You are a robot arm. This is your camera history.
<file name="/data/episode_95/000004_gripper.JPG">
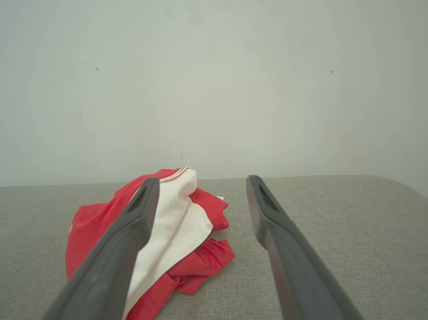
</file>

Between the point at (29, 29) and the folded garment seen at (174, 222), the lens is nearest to the folded garment seen at (174, 222).
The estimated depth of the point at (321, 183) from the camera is 427 millimetres.
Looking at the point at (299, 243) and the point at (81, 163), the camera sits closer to the point at (299, 243).
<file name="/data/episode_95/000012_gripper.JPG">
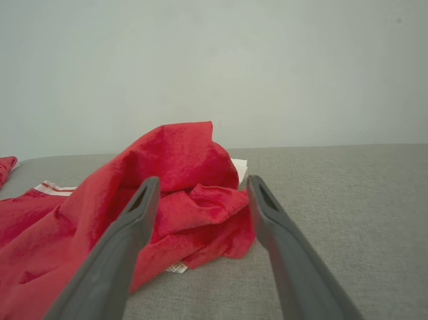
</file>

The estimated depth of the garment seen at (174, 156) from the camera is 210 millimetres.
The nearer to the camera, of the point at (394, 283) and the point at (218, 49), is the point at (394, 283).
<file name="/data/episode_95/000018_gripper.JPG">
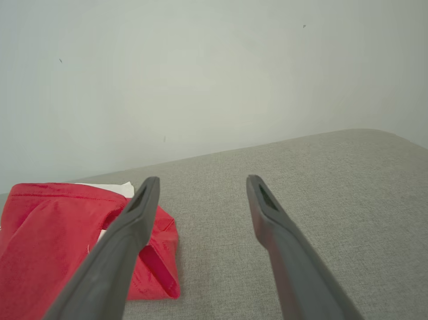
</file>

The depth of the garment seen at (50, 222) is 220 millimetres.
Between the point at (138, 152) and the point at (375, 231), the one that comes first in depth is the point at (375, 231).
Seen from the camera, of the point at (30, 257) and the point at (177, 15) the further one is the point at (177, 15).
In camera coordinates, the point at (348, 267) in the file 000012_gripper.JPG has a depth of 182 millimetres.
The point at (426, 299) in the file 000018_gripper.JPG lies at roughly 148 millimetres from the camera.
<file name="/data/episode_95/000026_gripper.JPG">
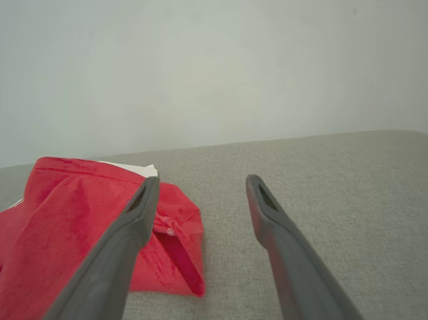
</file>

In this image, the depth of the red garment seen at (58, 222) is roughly 212 millimetres.
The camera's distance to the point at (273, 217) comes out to 83 millimetres.
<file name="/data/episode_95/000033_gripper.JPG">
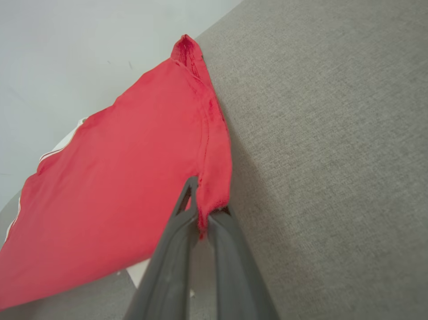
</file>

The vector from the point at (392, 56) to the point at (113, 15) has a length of 517 millimetres.
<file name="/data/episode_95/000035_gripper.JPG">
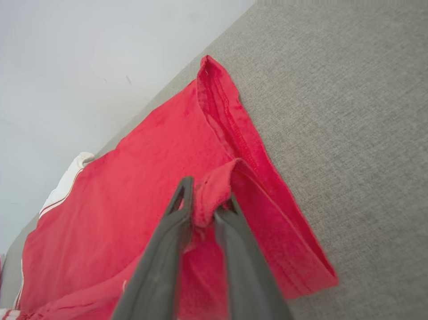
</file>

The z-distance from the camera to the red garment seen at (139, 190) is 217 millimetres.
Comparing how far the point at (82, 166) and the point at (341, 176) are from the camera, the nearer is the point at (341, 176).
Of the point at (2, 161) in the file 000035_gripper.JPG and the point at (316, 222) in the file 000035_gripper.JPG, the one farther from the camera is the point at (2, 161) in the file 000035_gripper.JPG.
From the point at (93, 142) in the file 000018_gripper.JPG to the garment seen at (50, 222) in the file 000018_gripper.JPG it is 427 millimetres.
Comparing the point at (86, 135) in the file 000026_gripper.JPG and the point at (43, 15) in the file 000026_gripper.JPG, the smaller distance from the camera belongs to the point at (43, 15) in the file 000026_gripper.JPG.
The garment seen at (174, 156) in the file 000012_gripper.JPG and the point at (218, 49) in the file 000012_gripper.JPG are 399 millimetres apart.
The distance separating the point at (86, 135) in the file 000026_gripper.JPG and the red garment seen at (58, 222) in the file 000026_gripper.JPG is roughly 486 millimetres.
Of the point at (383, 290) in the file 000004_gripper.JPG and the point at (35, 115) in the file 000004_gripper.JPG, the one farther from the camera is the point at (35, 115) in the file 000004_gripper.JPG.
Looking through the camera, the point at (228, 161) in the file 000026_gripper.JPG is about 352 millimetres away.
